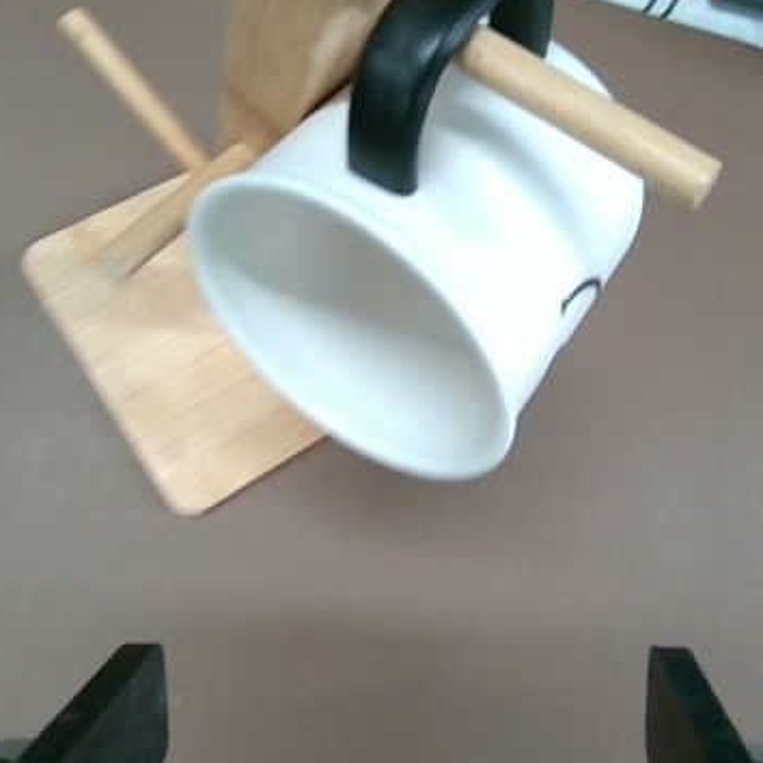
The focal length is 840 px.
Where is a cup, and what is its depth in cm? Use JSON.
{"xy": [401, 315], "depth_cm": 22.2}
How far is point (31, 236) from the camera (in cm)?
43.3
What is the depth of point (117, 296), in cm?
43.0
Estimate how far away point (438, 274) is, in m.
0.168
